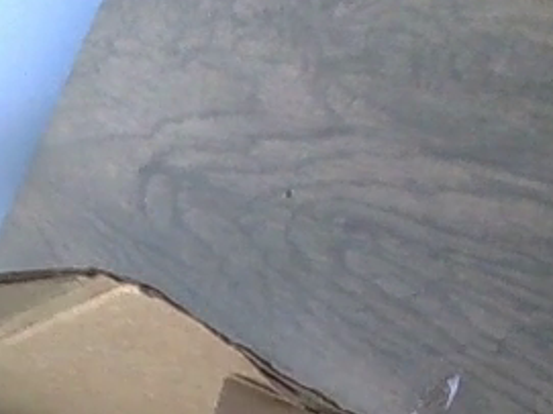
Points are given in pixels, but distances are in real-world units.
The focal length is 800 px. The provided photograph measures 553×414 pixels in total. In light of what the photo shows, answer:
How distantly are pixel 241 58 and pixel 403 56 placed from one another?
0.133 meters

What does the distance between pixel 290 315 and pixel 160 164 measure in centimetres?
18.3

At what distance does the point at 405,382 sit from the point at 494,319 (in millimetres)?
41

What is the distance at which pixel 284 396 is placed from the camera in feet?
0.457

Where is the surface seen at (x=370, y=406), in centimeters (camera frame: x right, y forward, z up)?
(3.5, 29.3, -7.5)

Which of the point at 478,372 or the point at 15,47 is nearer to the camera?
the point at 478,372

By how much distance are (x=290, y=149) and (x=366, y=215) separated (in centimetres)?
7.4

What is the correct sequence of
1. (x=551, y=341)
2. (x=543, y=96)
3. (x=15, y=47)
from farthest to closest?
(x=15, y=47), (x=543, y=96), (x=551, y=341)

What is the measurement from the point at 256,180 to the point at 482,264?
0.510 ft

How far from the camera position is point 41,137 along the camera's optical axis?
0.680m

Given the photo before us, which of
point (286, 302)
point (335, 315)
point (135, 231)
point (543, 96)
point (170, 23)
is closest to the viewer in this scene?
point (543, 96)

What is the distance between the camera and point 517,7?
1.039 feet

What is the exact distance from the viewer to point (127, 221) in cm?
50.2

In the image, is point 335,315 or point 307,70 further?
point 307,70

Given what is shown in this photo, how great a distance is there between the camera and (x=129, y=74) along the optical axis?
58.5 cm

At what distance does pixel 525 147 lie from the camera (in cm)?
28.6

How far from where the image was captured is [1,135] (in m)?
0.722

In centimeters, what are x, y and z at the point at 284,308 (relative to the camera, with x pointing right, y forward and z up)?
(0.4, 35.2, -4.6)

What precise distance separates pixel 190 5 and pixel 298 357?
0.982ft

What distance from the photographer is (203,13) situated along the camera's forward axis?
0.528m

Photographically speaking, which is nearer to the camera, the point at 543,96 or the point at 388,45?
the point at 543,96

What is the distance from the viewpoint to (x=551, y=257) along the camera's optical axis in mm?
259

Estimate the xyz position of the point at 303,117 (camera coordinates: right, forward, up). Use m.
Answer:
(0.013, 0.398, 0.043)
